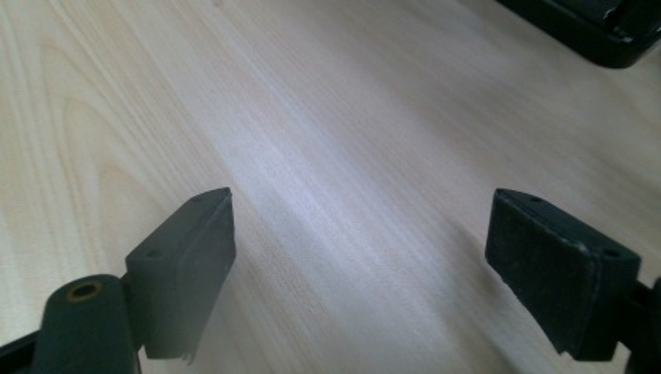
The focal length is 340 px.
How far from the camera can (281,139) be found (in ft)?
0.432

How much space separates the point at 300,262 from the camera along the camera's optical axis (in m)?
0.109

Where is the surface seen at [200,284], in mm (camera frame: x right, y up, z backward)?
(-28, -21, -72)

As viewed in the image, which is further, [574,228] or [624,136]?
[624,136]

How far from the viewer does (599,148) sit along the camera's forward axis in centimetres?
12.7

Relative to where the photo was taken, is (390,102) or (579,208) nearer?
(579,208)

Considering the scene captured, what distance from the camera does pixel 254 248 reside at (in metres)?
0.112

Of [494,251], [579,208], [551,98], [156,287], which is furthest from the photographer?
[551,98]

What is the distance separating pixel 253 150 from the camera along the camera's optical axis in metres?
0.130

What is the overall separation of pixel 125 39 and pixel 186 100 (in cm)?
5.3

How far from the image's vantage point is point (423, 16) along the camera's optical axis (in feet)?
0.534

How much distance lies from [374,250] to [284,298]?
0.032 metres

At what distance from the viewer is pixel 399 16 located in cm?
16.3

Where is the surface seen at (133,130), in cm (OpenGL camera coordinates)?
(-7.9, 2.3, -13.5)

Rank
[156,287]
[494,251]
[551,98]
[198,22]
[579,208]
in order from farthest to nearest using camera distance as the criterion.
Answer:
1. [198,22]
2. [551,98]
3. [579,208]
4. [494,251]
5. [156,287]

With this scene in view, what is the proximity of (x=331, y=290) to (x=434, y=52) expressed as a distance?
0.372 ft

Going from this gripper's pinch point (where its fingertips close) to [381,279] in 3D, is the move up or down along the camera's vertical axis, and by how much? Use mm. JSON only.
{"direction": "down", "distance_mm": 23}

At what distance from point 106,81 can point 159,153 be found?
0.050 meters

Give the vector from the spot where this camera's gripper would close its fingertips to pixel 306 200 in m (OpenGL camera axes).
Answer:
(-0.017, 0.002, -0.007)

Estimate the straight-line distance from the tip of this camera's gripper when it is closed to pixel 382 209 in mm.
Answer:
11

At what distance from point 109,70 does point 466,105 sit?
0.156 m

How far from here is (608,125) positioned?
0.430 ft

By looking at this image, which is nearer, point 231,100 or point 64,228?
point 64,228

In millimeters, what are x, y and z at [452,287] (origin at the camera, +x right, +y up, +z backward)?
(38, -31, -105)

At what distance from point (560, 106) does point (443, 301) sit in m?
0.095

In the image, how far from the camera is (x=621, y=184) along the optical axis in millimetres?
119

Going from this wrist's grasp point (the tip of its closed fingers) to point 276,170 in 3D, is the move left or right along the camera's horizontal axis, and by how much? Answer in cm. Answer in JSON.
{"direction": "left", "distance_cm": 2.8}
